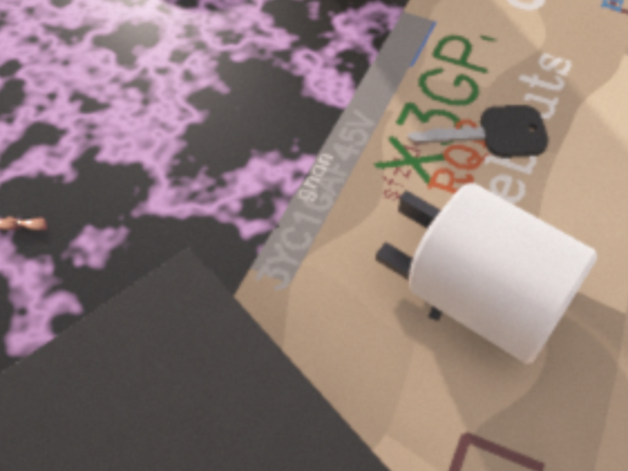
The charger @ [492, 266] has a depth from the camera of nineteen centimetres.
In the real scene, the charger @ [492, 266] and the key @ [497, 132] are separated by nine centimetres, point to point.
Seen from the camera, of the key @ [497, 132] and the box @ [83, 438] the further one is the key.
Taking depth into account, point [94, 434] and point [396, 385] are nine centimetres apart.
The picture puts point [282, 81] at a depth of twenty-nine centimetres.
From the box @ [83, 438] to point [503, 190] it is seventeen centimetres.
